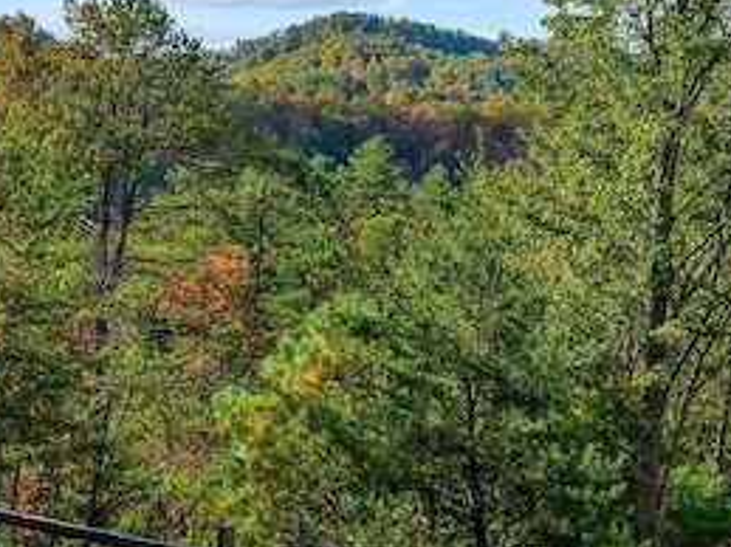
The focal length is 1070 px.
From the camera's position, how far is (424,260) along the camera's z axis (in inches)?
505

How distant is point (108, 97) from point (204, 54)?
244cm

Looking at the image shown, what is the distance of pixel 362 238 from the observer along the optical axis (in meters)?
34.7

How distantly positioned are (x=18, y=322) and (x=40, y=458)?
2502 millimetres

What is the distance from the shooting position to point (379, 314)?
13088mm

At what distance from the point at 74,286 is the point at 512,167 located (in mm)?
6954

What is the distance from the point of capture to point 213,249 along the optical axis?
3030cm

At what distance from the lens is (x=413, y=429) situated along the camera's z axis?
12.6 metres

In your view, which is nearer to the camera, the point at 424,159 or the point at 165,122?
the point at 165,122

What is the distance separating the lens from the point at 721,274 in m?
13.7

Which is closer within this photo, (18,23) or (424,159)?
(18,23)

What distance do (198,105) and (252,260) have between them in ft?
22.1

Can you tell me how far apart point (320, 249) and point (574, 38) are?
15.5 meters

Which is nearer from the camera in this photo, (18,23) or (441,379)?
(441,379)

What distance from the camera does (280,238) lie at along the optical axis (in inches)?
1163

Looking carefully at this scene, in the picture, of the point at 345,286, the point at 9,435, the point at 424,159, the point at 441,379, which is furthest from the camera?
the point at 424,159

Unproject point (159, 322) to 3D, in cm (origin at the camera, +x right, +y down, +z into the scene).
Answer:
(-496, 120, 2539)

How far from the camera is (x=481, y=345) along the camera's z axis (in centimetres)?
1228

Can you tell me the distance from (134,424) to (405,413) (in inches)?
242

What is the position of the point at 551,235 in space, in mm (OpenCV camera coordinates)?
(2213, -496, 13583)

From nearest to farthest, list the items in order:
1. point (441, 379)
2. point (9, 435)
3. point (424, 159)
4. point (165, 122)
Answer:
point (441, 379)
point (9, 435)
point (165, 122)
point (424, 159)

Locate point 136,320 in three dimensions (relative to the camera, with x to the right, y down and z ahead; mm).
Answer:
(-5357, 1105, 24676)

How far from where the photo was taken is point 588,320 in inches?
525
